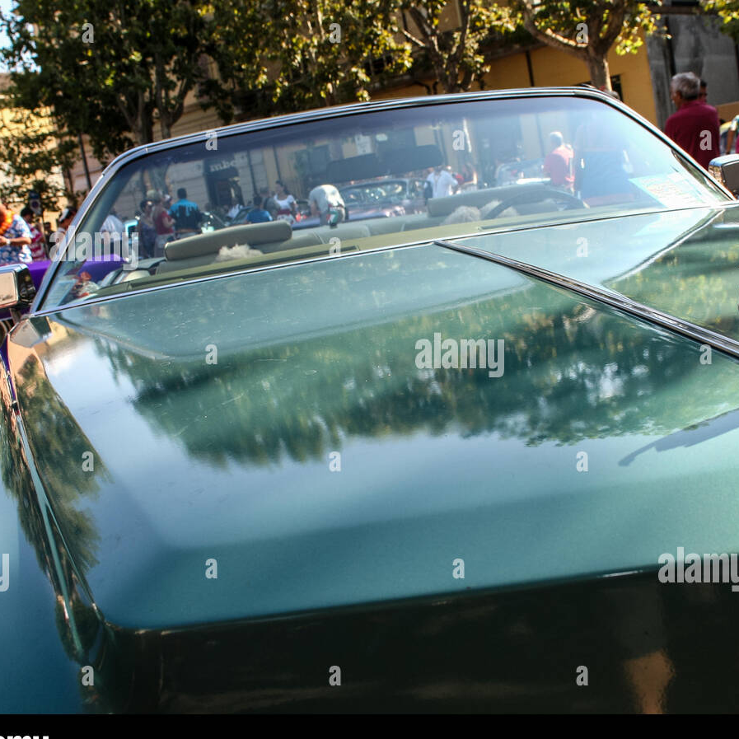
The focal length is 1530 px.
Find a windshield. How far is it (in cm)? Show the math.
Position in the image: (369, 188)
Edge pixels: (69, 241), (695, 166)
Size in pixels = sqrt((695 - 69)^2 + (241 - 166)^2) = 630 px
Physical size ≈ 139.6 cm
Depth = focal length * physical size / size in pixels = 1530 * 139.6 / 630 = 339.0 cm
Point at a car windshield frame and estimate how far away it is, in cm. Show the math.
Position in the image: (362, 109)
Edge pixels: (67, 232), (672, 142)
Size in pixels = sqrt((672 - 67)^2 + (232 - 142)^2) = 612 px
Physical size ≈ 137.4 cm
Depth = focal length * physical size / size in pixels = 1530 * 137.4 / 612 = 343.5 cm
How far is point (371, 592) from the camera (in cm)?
186.2
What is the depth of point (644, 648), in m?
1.879
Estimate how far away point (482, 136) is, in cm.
341.7
